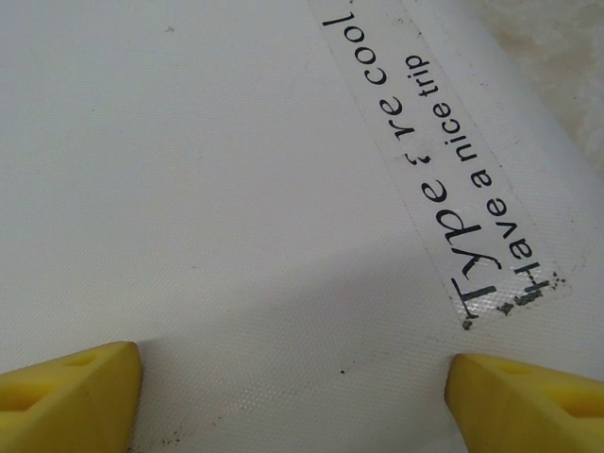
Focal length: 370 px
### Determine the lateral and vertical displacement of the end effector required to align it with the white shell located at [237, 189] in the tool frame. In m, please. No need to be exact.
left 0.02, up 0.03

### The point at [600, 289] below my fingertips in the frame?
no

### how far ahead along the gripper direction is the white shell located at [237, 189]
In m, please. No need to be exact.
0.04

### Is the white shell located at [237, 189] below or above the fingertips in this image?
above

